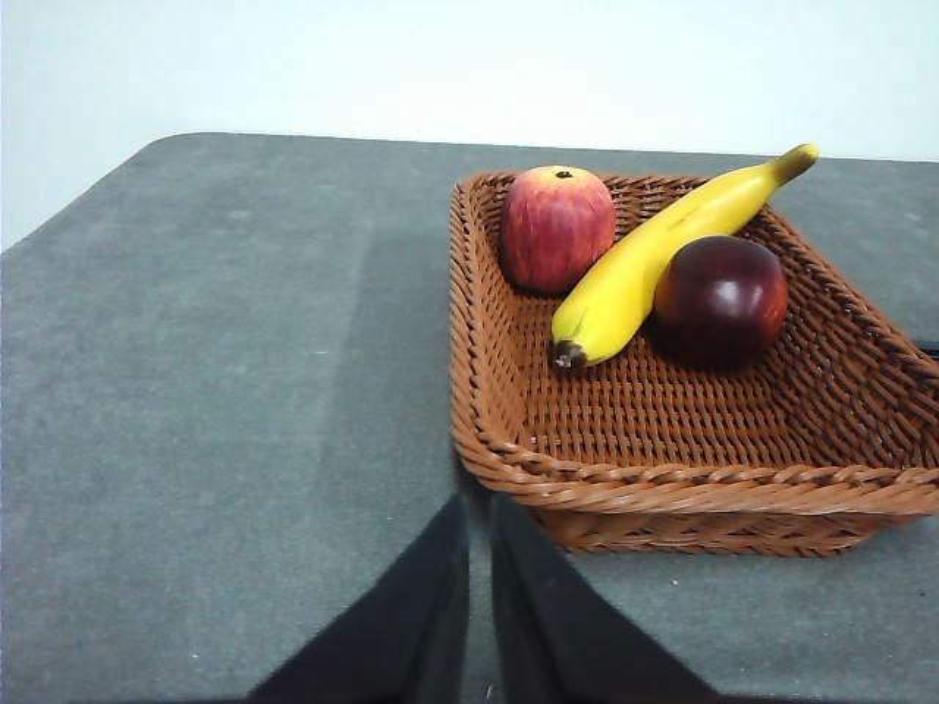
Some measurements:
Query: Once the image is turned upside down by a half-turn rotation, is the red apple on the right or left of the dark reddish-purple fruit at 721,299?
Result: right
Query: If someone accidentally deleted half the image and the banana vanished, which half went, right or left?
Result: right
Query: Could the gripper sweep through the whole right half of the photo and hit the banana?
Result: yes
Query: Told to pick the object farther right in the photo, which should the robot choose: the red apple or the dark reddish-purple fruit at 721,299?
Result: the dark reddish-purple fruit
